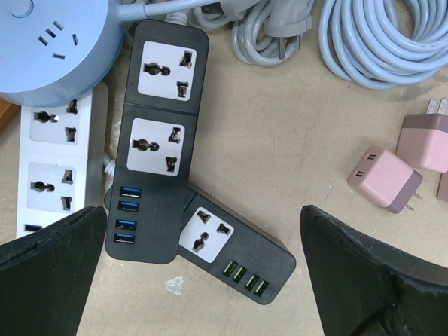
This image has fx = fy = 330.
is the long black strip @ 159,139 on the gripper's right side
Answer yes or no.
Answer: No
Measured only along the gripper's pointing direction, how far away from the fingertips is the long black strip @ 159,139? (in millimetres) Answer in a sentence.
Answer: Looking down the gripper's axis, the fingertips are behind the long black strip @ 159,139 by 70 mm.
